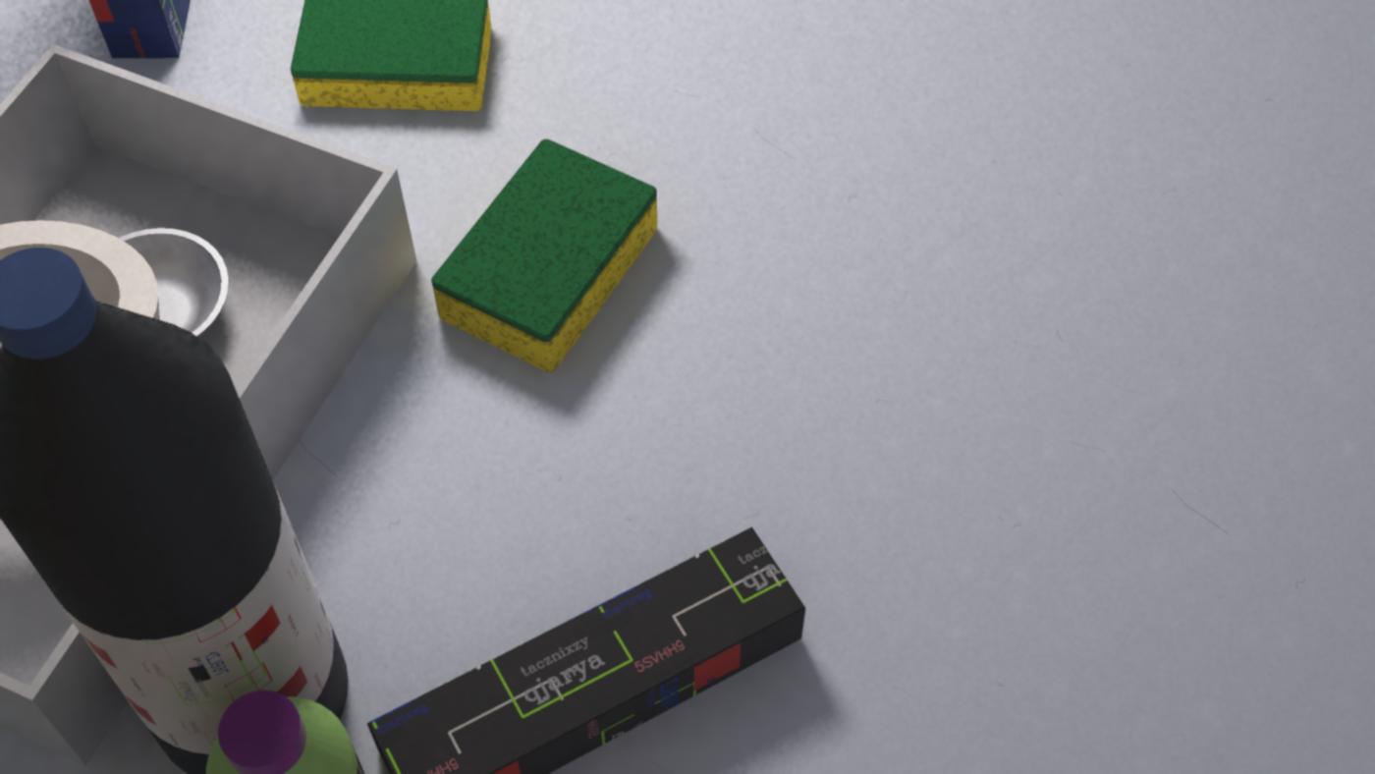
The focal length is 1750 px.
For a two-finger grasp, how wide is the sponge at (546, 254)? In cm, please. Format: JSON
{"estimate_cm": 7.6}
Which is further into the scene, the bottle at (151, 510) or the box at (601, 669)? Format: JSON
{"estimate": "box"}
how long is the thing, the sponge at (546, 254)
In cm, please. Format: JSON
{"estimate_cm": 11.2}
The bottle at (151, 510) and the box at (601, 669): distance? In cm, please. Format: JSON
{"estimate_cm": 24.6}
